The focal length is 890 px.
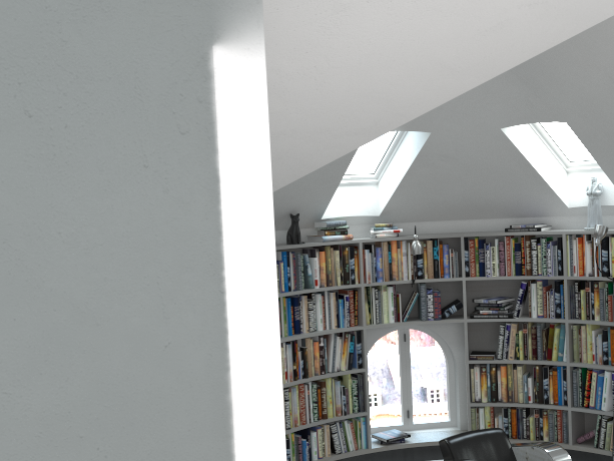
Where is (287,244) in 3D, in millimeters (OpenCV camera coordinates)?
(-160, 117, 7614)

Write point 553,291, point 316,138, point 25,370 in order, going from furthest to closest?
point 553,291
point 316,138
point 25,370

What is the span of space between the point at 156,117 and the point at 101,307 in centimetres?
55

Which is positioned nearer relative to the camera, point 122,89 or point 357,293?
point 122,89

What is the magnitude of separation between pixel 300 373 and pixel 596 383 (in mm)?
2537

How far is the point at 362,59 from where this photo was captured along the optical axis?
357 cm

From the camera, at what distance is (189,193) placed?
2.59 m

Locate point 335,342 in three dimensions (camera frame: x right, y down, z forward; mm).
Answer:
(248, 981, 7774)

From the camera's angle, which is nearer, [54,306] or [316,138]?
[54,306]

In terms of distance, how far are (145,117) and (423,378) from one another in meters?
33.1

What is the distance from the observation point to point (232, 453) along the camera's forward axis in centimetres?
264

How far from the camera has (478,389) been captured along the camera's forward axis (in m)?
7.96

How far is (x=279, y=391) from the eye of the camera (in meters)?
2.69

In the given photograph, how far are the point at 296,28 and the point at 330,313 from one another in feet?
15.6

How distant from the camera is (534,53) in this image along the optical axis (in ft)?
12.4

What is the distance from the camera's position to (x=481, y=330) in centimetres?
823

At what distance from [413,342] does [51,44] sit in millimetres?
32942

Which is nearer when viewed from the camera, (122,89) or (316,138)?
(122,89)

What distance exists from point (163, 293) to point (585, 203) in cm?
583

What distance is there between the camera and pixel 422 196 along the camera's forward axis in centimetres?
791

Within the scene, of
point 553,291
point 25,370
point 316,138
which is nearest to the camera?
point 25,370

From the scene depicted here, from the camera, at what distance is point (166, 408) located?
2575mm

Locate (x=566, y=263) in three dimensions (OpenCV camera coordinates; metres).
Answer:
(2.24, 0.28, 7.56)
